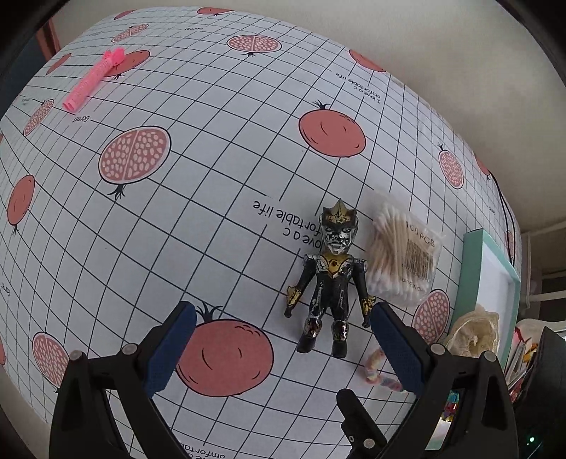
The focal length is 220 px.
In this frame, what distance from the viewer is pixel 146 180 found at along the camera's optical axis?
141 mm

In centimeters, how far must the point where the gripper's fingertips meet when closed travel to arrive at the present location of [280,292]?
2.0

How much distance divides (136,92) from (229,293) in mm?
228

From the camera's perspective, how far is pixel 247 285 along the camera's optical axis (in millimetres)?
146

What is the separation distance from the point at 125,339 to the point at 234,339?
0.084 meters

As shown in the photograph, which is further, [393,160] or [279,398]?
[393,160]

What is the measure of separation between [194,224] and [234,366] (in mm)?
105

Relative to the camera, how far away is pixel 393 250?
14.5 centimetres

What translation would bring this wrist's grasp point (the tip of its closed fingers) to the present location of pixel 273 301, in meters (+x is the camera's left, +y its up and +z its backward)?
(0.006, -0.006, -0.017)

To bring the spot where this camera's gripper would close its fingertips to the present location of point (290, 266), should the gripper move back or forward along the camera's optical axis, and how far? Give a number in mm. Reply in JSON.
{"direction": "forward", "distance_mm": 24}

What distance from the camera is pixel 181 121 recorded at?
6.11 inches

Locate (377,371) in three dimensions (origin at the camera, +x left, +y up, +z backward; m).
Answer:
(-0.080, -0.108, -0.147)

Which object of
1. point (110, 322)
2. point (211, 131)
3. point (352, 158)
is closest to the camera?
point (110, 322)

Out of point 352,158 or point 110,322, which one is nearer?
point 110,322

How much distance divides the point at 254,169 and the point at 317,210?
0.058 m

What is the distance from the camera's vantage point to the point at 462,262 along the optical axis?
7.92 inches

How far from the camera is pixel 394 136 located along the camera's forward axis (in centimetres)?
20.8

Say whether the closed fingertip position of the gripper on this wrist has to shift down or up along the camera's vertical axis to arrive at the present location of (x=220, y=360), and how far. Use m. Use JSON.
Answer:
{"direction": "down", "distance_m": 0.047}

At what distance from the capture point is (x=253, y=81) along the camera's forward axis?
0.179 m

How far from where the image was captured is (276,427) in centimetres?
12.9

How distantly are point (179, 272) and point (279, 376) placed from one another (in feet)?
0.341

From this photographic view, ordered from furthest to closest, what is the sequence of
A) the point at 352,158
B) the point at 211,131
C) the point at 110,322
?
the point at 352,158 → the point at 211,131 → the point at 110,322

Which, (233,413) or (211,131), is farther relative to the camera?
(211,131)

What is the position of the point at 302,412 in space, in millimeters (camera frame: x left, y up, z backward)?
(-16, -137, -136)

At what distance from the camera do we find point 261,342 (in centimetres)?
14.1

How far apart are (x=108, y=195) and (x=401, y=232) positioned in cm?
23.4

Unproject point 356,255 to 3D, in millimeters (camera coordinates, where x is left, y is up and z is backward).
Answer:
(-60, -9, -168)
